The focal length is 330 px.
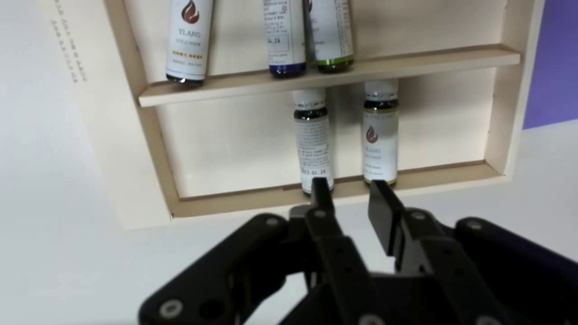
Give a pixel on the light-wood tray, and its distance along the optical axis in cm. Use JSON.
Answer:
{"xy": [230, 148], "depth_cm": 24.7}

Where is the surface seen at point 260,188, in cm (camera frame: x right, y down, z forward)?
(-2.4, 1.9, 26.2)

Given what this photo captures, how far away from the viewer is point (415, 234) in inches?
4.52

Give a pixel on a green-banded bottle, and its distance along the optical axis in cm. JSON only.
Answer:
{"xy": [333, 34], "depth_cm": 20.1}

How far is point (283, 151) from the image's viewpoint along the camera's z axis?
250 millimetres

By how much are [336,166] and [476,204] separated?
130 millimetres

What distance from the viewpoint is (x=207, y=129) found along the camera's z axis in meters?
0.239

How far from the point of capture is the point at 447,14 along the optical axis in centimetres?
21.9

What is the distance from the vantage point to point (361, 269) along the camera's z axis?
3.52 inches

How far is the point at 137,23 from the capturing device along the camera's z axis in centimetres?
20.9

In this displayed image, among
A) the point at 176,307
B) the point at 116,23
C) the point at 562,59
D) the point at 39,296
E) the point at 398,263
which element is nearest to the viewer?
the point at 176,307

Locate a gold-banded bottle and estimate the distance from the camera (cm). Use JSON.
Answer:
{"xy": [382, 145], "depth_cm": 23.1}

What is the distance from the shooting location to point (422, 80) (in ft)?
0.773

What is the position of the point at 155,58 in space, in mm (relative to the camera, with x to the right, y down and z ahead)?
(-89, -69, 218)

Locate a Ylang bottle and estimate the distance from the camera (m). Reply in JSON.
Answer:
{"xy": [188, 40], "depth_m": 0.197}

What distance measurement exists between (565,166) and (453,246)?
0.249m

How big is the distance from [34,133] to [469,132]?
0.317 meters

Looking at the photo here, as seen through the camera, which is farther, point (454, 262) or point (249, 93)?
point (249, 93)

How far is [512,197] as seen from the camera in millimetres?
283

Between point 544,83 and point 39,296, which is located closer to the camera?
point 544,83

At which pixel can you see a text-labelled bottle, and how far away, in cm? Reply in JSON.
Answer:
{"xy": [314, 142], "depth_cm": 23.1}

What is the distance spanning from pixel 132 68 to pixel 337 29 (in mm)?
129

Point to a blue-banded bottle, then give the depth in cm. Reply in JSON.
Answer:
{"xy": [285, 31], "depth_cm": 19.6}
